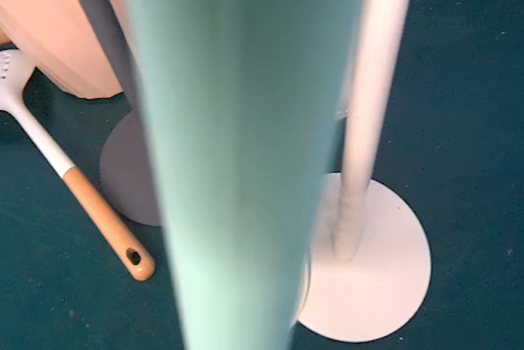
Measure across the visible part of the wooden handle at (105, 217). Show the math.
True span ~ 12.6 cm
Edge pixels: (70, 168), (149, 276)
Apparent span = sqrt((149 - 70)**2 + (276 - 168)**2) = 134 px
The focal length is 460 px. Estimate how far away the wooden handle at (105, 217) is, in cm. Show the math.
Distance from the camera = focal length * true span / apparent span = 460 * 12.6 / 134 = 43.3 cm
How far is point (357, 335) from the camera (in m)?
0.371
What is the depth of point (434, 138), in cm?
45.0
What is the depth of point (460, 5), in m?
0.524
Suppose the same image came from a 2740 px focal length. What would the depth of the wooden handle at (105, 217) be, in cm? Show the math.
Distance from the camera = focal length * true span / apparent span = 2740 * 12.6 / 134 = 257.6 cm
